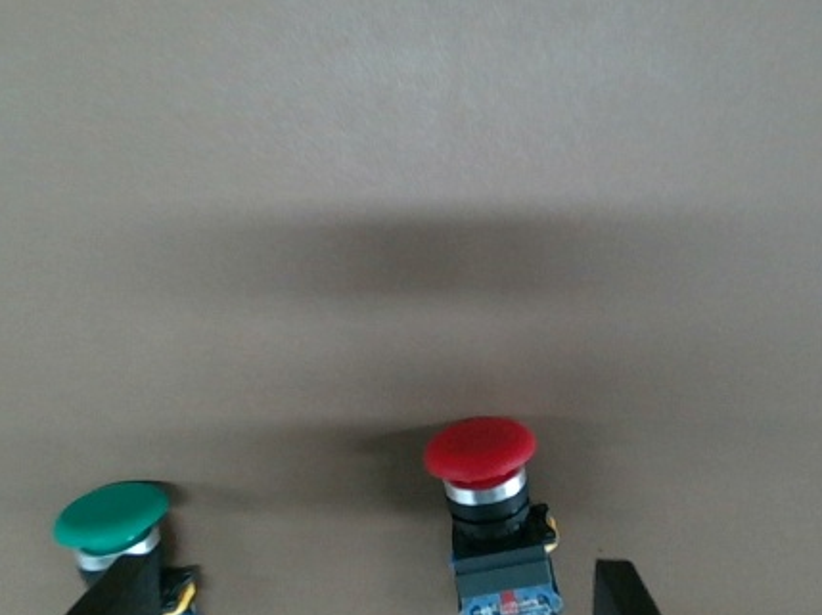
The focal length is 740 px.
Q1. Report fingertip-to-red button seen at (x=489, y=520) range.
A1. 9.0 cm

